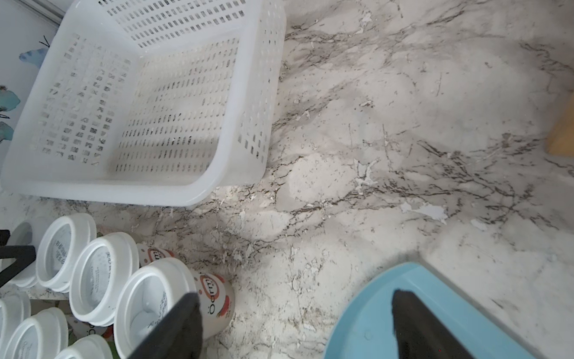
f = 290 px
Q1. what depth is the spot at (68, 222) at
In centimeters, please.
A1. Approx. 29.6 centimeters

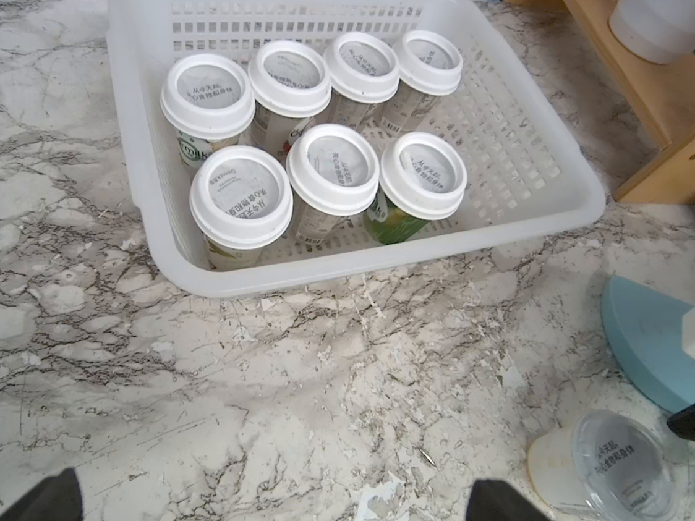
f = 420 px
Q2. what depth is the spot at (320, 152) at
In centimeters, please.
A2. Approx. 30.4 centimeters

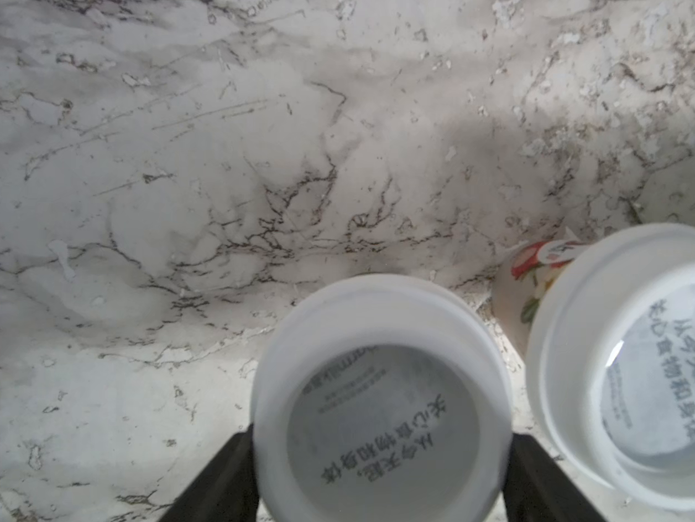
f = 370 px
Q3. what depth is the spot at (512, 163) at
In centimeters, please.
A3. Approx. 15.1 centimeters

